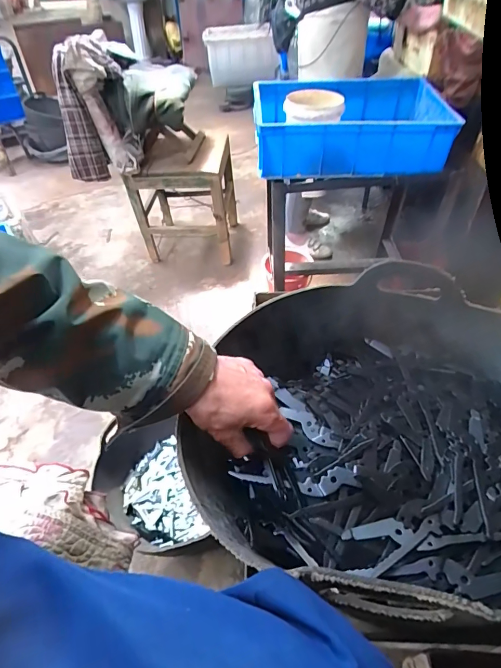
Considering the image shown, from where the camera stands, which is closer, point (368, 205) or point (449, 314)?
point (449, 314)

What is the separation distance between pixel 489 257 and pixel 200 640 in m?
1.781

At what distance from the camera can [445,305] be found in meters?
0.510

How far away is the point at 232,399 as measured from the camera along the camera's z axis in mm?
373

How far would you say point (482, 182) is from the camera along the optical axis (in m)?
1.447

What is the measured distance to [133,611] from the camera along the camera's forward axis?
0.666 feet

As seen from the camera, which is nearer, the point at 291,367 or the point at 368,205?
the point at 291,367

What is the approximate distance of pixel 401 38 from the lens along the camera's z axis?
1.363 metres

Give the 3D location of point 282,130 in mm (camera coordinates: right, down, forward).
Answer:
(83, -524, 1020)

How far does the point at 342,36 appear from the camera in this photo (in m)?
1.336

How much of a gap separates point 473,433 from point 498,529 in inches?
3.87

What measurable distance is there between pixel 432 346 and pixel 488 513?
227 mm

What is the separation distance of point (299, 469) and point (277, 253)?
0.987 meters

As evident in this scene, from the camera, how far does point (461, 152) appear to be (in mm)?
1515

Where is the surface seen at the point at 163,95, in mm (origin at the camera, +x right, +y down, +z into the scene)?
(-330, -903, 1506)

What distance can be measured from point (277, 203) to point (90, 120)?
91.3 cm

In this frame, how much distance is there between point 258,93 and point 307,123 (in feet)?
0.856

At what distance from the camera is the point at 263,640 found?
0.192 meters

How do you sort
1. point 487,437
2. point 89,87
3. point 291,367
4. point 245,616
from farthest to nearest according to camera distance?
point 89,87 → point 291,367 → point 487,437 → point 245,616

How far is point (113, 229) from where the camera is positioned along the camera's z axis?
7.674ft

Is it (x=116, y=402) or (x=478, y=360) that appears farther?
(x=478, y=360)

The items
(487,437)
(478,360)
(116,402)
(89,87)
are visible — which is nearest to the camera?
(116,402)

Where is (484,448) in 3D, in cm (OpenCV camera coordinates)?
(24.2, 11.8, 41.2)
